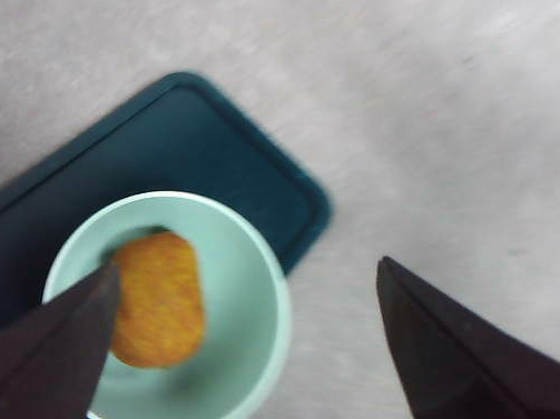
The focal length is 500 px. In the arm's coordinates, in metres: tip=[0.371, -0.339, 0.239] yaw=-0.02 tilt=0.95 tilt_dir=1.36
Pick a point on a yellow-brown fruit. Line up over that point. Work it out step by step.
Yellow-brown fruit: pixel (155, 300)
Spot straight below the gripper: (161, 390)
Gap right in the picture ≈ -0.012 m
Gap up in the picture ≈ 0.037 m
Picture right, in the arm's axes = (cos(yaw), sin(yaw)) = (cos(-0.02), sin(-0.02)) = (1.000, -0.020)
Picture up, in the arm's axes = (-sin(yaw), cos(yaw)) = (0.020, 1.000)
Move = gap right × picture right + gap up × picture up = -0.012 × (1.000, -0.020) + 0.037 × (0.020, 1.000) = (-0.011, 0.037) m
New position = tip + move = (0.371, -0.339) + (-0.011, 0.037) = (0.360, -0.302) m
Distance to move = √((-0.011)² + 0.037²) = 0.039 m
Lined up before moving (within 0.02 m)? 0.039 ≥ 0.02, so no
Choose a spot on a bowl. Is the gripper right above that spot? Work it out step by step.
Bowl: pixel (253, 275)
Spot straight below the gripper: (161, 390)
Gap right in the picture ≈ 0.044 m
Gap up in the picture ≈ 0.057 m
Picture right, in the arm's axes = (cos(yaw), sin(yaw)) = (cos(-0.02), sin(-0.02)) = (1.000, -0.020)
Picture up, in the arm's axes = (-sin(yaw), cos(yaw)) = (0.020, 1.000)
Move = gap right × picture right + gap up × picture up = 0.044 × (1.000, -0.020) + 0.057 × (0.020, 1.000) = (0.045, 0.056) m
New position = tip + move = (0.371, -0.339) + (0.045, 0.056) = (0.416, -0.283) m
Distance to move = √(0.045² + 0.056²) = 0.072 m
Lined up (within 0.02 m)? 0.072 ≥ 0.02, so no
